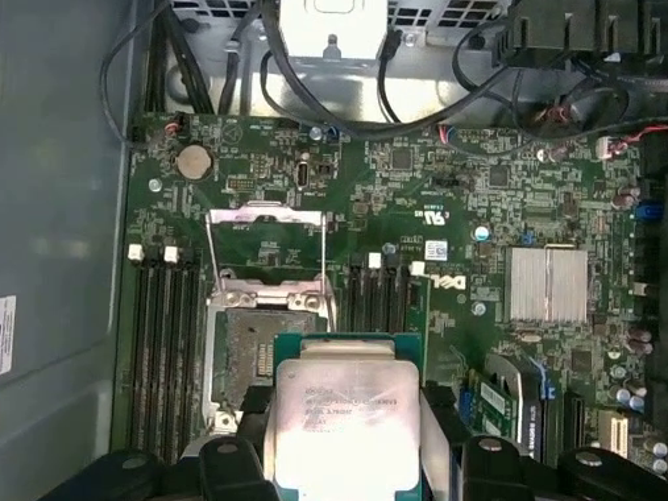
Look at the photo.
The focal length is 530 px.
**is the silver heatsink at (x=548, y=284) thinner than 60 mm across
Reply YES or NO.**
YES

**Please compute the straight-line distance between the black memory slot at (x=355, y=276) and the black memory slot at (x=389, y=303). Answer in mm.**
about 25 mm

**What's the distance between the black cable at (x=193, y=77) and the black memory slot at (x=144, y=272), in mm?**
about 123 mm

